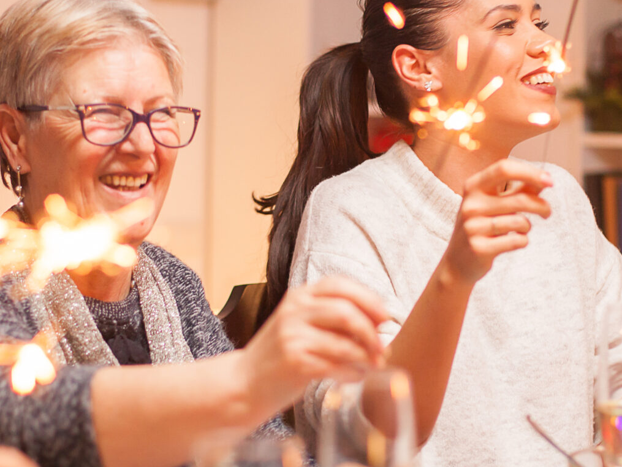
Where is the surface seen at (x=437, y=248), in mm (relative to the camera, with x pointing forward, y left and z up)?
(2336, -205, -24)

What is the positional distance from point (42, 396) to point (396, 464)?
53 centimetres

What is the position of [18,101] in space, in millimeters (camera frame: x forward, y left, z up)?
(1865, 375, 169)

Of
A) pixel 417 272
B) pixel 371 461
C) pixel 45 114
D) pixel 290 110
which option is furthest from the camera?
pixel 290 110

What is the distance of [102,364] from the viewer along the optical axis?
1795mm

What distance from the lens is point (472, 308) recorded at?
2337 millimetres

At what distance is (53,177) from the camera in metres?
1.84

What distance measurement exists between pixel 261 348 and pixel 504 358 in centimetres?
105

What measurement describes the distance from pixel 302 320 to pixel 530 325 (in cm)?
108

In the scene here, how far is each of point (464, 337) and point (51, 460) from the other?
1.04 metres

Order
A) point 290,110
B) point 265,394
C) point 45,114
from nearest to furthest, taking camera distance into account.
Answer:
point 265,394
point 45,114
point 290,110

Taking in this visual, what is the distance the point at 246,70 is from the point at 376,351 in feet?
10.3

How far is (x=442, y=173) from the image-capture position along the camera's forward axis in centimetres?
240

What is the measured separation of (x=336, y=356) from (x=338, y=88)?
1227 mm

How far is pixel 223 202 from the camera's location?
14.6 feet

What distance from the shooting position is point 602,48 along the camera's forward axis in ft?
15.1

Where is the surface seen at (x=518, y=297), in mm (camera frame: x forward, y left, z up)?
(2354, -341, -105)

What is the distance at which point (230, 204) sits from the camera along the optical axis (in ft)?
14.5

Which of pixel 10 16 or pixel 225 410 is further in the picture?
pixel 10 16

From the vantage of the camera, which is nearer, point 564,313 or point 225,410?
point 225,410

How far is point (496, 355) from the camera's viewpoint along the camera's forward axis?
231 cm

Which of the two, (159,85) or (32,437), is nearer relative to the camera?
(32,437)

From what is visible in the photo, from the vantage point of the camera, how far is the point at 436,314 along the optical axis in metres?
1.87
